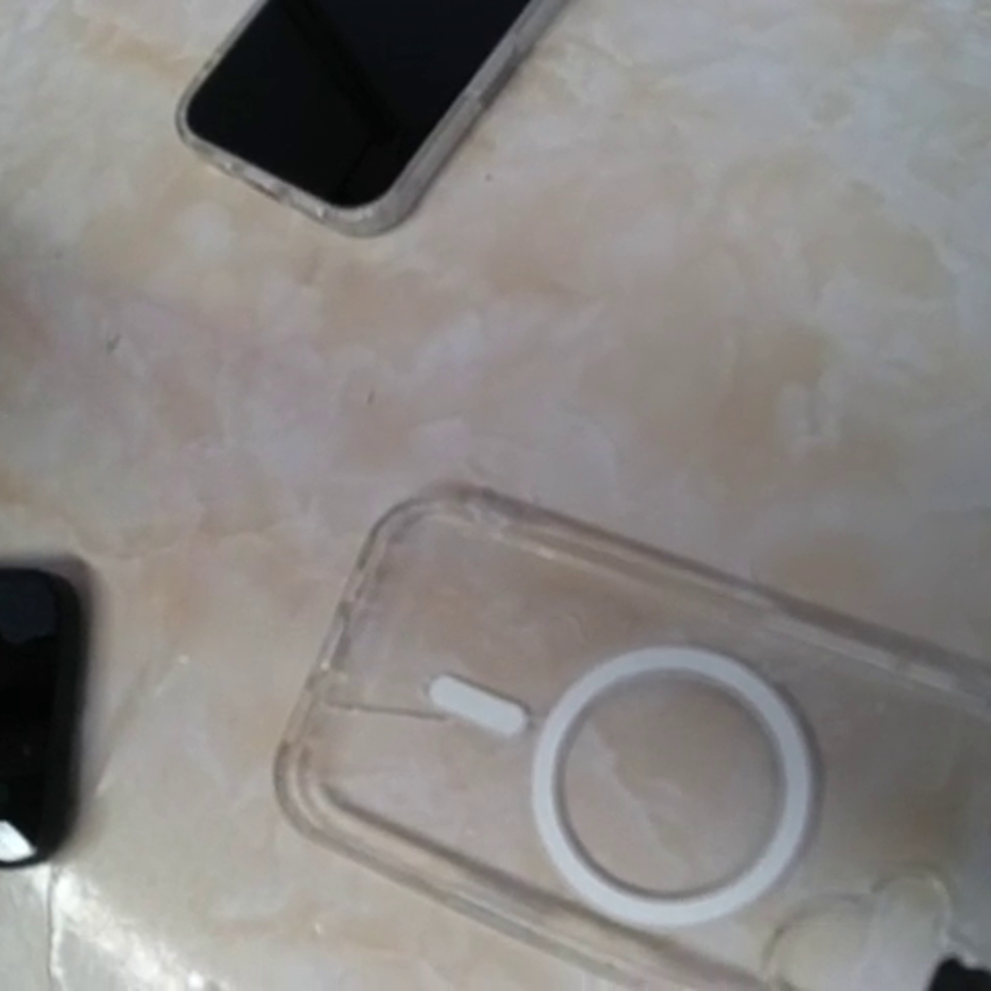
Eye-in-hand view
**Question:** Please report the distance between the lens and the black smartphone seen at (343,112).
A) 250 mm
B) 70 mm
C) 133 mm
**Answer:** A)

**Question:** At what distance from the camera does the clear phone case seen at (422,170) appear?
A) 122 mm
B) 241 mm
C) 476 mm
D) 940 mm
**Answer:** B)

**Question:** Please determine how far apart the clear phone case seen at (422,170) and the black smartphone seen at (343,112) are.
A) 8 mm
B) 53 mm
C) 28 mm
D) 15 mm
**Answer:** C)

